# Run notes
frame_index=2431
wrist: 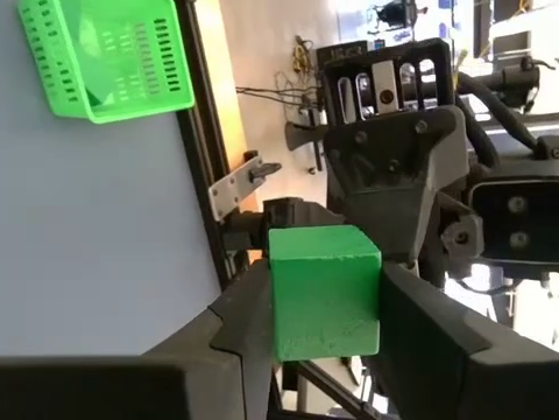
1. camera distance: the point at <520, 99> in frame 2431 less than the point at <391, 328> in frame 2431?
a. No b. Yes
a
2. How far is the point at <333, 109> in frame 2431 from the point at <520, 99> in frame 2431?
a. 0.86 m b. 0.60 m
a
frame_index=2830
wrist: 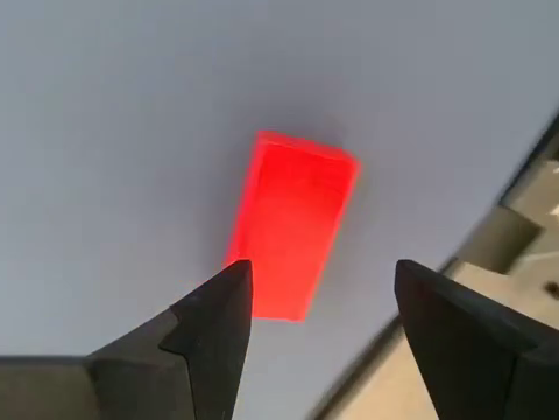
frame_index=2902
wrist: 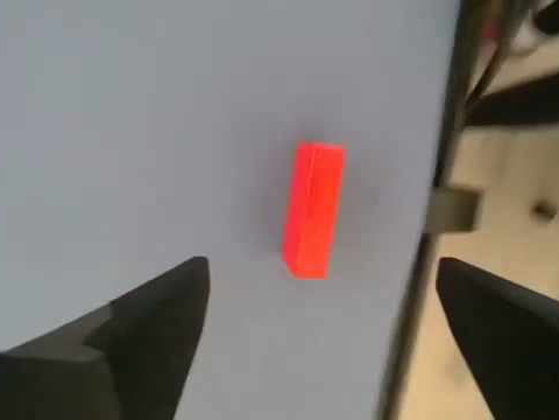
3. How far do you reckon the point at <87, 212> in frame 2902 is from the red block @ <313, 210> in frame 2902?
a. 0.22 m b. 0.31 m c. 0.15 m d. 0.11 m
d
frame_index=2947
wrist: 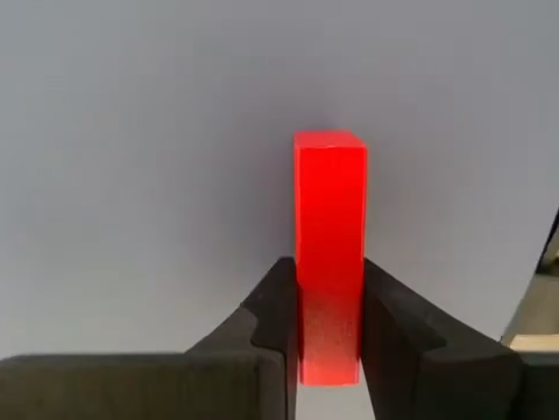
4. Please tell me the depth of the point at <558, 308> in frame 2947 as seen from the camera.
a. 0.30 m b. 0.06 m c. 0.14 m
c
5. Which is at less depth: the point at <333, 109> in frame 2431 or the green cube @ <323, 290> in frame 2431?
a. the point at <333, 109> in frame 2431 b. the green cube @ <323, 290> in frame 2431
b
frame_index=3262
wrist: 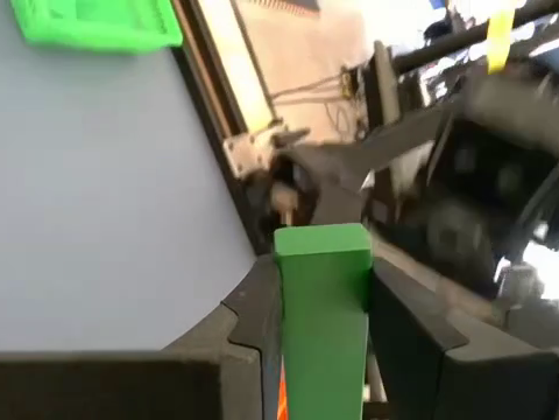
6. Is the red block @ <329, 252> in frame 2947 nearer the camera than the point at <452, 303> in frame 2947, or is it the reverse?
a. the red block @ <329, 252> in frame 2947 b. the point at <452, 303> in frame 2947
a
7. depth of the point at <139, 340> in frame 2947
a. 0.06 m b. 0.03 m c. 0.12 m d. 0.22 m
c
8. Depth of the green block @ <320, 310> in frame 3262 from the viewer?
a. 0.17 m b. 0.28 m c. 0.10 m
c
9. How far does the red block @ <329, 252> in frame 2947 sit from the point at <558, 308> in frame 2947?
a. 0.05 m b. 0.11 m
b
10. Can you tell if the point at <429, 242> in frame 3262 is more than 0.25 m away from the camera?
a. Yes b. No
b
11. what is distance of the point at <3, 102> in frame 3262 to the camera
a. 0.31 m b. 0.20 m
a
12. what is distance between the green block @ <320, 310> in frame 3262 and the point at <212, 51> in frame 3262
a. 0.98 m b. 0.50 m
b
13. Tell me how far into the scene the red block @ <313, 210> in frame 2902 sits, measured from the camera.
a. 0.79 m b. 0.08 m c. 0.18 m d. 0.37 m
c
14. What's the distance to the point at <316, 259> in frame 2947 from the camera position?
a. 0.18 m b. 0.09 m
b
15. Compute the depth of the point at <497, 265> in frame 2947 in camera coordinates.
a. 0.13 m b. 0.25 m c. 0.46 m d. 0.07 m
a
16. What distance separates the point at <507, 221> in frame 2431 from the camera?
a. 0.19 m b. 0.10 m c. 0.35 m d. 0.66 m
a
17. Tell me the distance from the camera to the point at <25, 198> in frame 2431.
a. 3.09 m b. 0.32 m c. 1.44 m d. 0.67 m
b
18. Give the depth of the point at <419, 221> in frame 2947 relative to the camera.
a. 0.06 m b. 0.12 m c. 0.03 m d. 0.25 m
b
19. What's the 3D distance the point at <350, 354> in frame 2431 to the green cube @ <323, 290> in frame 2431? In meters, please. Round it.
0.02 m
